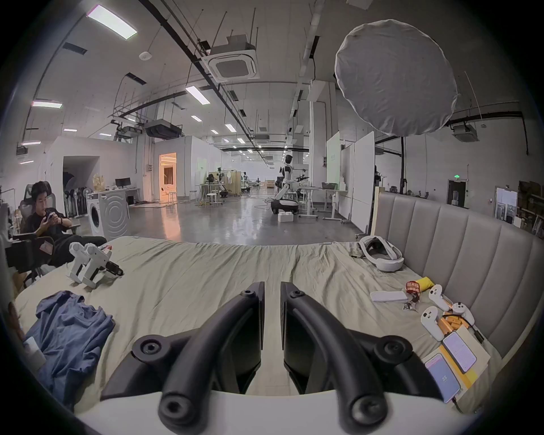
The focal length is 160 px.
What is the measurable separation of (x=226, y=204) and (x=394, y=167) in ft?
24.914

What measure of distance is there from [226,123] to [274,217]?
530.4cm

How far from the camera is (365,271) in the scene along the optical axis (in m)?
0.635

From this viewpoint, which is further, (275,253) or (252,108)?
(252,108)

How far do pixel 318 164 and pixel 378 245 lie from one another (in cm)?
513.0

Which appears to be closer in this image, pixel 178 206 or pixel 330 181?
pixel 330 181

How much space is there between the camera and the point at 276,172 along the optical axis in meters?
6.730

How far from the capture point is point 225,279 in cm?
60.3

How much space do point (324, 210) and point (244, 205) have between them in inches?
103.53

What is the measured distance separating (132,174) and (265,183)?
240.22 inches

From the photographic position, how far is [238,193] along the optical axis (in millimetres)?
6762

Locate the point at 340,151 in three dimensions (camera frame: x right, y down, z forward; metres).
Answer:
(1.632, -1.588, 3.398)

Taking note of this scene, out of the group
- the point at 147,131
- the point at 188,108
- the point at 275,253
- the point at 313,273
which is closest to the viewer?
the point at 313,273

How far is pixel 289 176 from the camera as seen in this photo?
3.979m

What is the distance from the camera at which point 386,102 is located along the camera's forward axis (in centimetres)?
68.5

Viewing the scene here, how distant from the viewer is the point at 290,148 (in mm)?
6653

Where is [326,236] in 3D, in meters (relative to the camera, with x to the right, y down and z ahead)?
(0.916, 0.314, 2.623)

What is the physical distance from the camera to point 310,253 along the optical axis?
0.857 m

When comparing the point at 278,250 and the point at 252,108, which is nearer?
the point at 278,250

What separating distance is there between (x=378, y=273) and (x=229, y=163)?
7256mm

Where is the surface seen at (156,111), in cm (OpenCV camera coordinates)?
(-478.2, -442.6, 455.8)

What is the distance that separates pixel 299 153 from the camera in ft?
21.887

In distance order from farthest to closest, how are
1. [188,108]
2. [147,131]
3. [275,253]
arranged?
[188,108]
[147,131]
[275,253]
